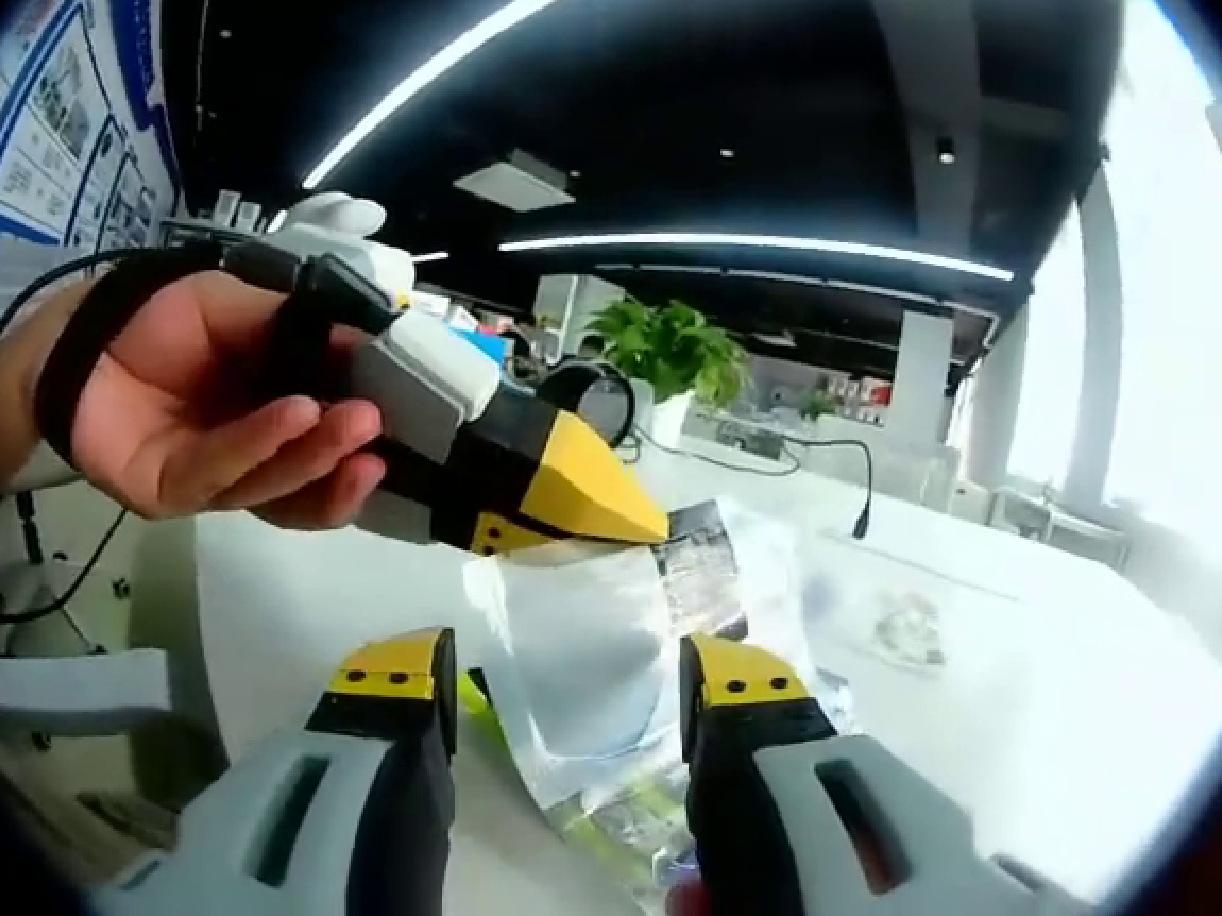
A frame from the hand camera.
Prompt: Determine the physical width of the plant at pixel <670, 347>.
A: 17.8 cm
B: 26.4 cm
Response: A

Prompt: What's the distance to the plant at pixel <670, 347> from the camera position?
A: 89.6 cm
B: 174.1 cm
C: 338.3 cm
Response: A

